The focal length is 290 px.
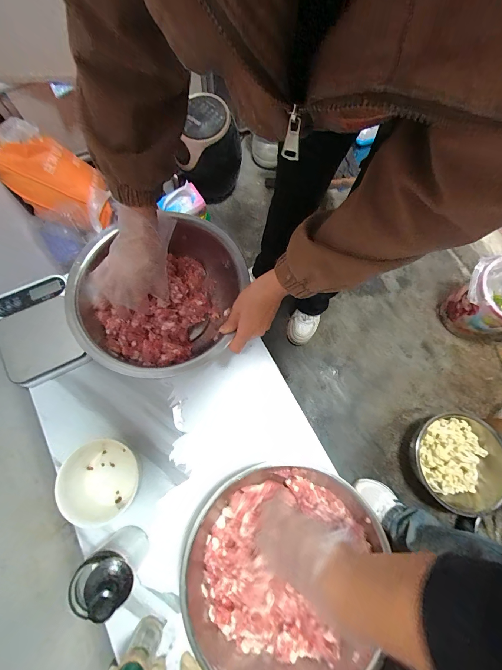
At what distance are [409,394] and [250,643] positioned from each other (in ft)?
2.738

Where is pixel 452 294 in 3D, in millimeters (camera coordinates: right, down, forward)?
(748, -152, 1058)

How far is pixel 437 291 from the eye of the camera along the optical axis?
3.494 ft

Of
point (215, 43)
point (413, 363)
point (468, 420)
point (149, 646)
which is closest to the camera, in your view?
point (215, 43)

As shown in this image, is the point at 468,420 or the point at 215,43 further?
the point at 468,420

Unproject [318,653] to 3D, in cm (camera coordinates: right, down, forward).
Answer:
(8.5, 40.1, 35.9)

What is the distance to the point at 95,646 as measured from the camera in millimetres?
400

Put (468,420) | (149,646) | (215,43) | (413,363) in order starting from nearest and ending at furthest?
(215,43) → (149,646) → (468,420) → (413,363)

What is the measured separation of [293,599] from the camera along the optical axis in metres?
0.390

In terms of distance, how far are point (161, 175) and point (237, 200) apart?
2.826ft

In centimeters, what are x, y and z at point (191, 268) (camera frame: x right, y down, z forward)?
(-11.2, -12.5, 53.3)

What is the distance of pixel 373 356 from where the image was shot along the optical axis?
39.51 inches

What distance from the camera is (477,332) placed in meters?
0.952

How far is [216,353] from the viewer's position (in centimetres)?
43.7

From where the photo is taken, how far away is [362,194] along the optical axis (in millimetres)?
279

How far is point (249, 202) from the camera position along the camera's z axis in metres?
1.178

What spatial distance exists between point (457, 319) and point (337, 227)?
2.942 feet

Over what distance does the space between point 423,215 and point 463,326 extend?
2.977 ft

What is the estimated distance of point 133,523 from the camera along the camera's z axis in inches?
17.22

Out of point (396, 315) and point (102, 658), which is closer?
point (102, 658)

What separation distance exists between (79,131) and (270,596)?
1.419 metres

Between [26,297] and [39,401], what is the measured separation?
192 mm

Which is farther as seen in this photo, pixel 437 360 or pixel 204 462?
pixel 437 360
